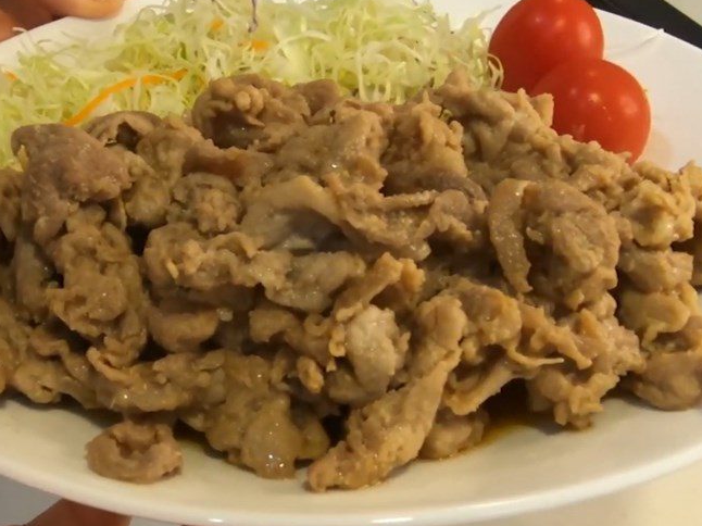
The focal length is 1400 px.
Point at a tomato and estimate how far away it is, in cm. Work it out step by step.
Position in the image: (599, 104)
Opposite edges: (548, 73), (648, 136)
Apparent span = sqrt((648 - 548)^2 + (136 - 73)^2) = 118 px
Real span ≈ 2.9 cm
Distance = focal length * real span / apparent span = 1400 * 2.9 / 118 = 34.4 cm
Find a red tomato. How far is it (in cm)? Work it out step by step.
Position in the image: (544, 36)
Opposite edges: (499, 59), (594, 11)
Apparent span = sqrt((594 - 499)^2 + (59 - 11)^2) = 106 px
Real span ≈ 2.8 cm
Distance = focal length * real span / apparent span = 1400 * 2.8 / 106 = 37.0 cm
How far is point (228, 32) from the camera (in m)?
0.37
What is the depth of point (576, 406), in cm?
27.0
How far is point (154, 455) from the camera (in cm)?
26.6
